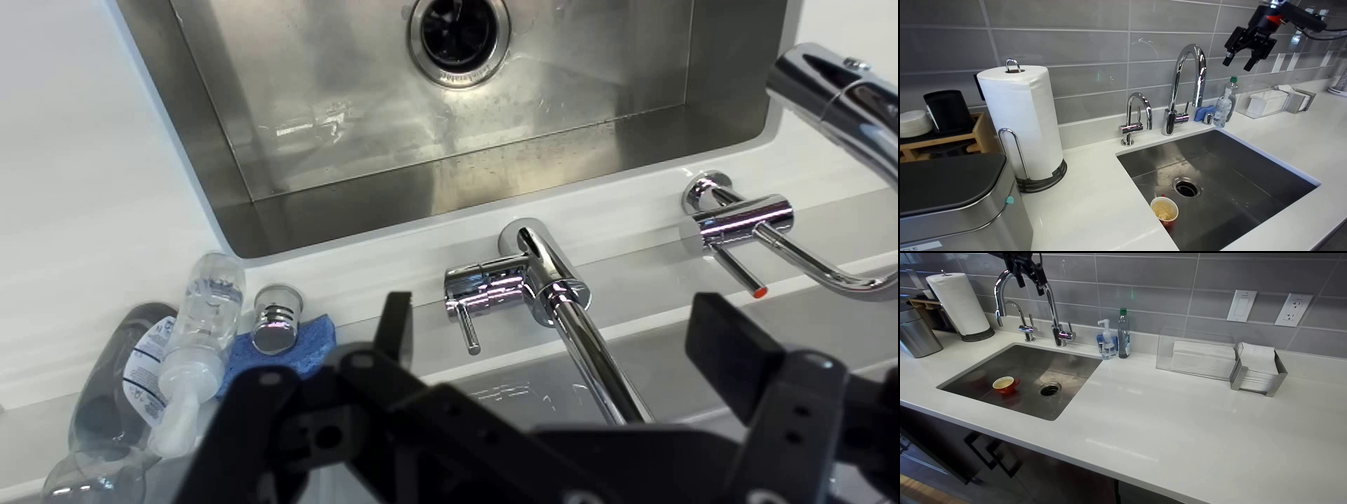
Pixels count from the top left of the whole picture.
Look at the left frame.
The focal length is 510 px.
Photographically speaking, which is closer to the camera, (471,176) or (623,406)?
(623,406)

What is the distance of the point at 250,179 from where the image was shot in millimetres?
611

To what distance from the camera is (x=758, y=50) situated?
0.534 meters

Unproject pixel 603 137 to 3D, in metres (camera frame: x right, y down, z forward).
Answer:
(0.186, -0.146, 0.637)

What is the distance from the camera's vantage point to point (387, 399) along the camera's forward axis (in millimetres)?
100

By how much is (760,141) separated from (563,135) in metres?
0.219

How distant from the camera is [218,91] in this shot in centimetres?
55.8

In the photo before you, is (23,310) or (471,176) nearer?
(23,310)

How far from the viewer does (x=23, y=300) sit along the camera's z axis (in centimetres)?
45.2

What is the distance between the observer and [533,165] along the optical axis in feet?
1.939

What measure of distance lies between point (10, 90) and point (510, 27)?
0.465 meters

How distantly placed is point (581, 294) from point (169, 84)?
391 millimetres

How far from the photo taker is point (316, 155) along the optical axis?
614 millimetres

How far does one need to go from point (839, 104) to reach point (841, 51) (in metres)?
0.367

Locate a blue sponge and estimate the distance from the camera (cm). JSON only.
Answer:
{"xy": [311, 342], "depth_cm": 48.6}

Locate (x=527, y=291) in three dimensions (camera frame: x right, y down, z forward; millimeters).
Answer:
(66, 33, 452)

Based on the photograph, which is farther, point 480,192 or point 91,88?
point 480,192

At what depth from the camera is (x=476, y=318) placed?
0.509 m
